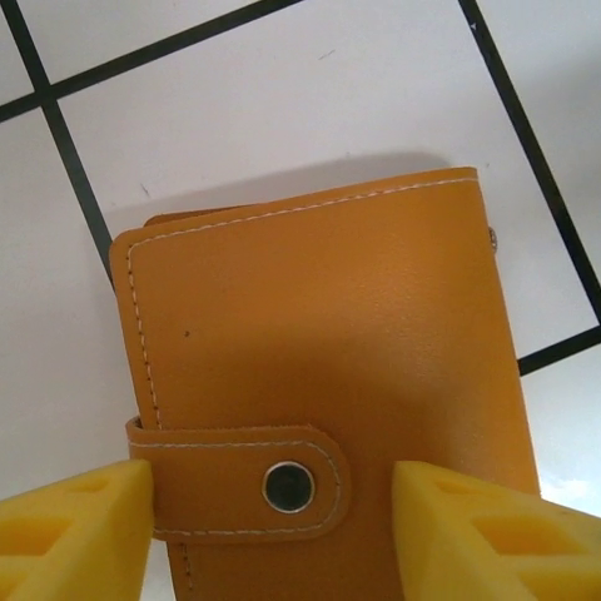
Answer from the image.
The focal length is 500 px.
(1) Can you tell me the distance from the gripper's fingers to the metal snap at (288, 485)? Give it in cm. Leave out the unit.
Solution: 0.5
